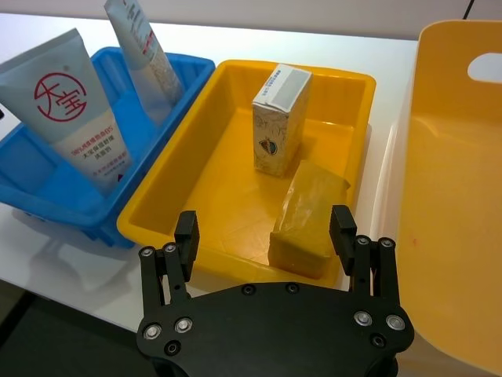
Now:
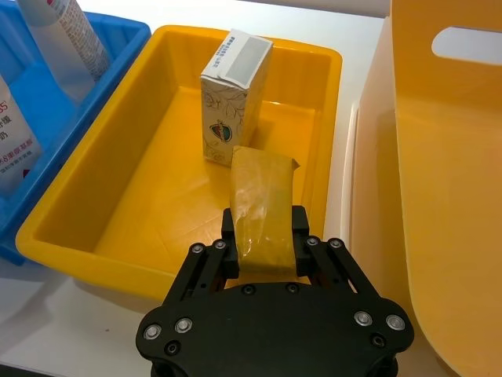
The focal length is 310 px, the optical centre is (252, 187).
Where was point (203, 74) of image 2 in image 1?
[254, 101]
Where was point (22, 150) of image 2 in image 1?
[119, 160]
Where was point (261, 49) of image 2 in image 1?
[302, 79]
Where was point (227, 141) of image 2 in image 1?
[273, 154]
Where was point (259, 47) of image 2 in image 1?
[300, 78]
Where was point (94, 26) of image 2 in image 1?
[173, 65]
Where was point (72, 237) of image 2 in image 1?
[151, 226]
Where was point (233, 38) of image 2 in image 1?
[279, 71]
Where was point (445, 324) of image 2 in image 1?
[470, 325]
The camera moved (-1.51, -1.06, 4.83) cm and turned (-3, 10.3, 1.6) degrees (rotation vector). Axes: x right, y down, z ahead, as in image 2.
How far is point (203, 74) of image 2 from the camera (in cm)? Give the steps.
Match in image 1: (254, 101)
Lens distortion: small
Without the rotation = (254, 101) rotated by (3, -10.3, -1.6) degrees = (195, 82)
Shift in x = 195 - 203 = -8 px, too small to triangulate
Estimated depth: about 21.0 cm
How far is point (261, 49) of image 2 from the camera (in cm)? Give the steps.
Match in image 1: (302, 79)
Lens distortion: small
Without the rotation = (302, 79) rotated by (3, -10.3, -1.6) degrees = (243, 61)
Shift in x = 243 - 261 = -18 px
Pixels from centre = 243 - 252 = -9 px
Depth = (focal length * move right - pixels from centre * move ahead) / shift = (310 * (-1.51) - (-9) * 4.83) / (-18) = (-468.1 - (-43.47)) / (-18) = -424.63 / (-18) = 23.6 cm
